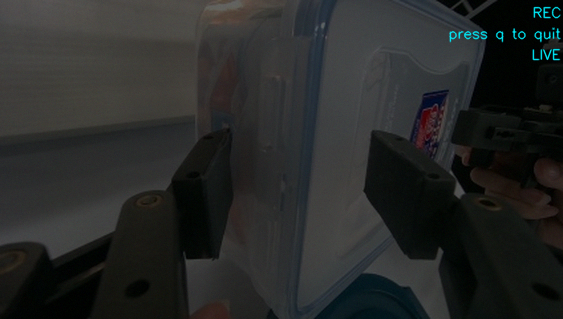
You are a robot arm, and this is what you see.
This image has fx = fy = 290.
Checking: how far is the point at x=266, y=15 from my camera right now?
Around 3.9in.

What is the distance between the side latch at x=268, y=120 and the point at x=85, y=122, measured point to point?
Around 5.2in, point to point.

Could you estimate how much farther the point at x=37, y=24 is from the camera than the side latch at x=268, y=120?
3.1in behind.

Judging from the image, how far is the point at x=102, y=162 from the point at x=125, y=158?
Straight line: 0.5in.

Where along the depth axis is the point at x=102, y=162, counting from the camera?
7.0in or so.

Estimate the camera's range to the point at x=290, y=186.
I'd estimate 3.8in.

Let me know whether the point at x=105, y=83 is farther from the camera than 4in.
yes

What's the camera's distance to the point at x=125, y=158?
Around 7.4in.

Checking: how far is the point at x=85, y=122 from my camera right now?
Close to 6.6in.

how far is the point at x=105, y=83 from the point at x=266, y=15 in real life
I'd say 5.4in.

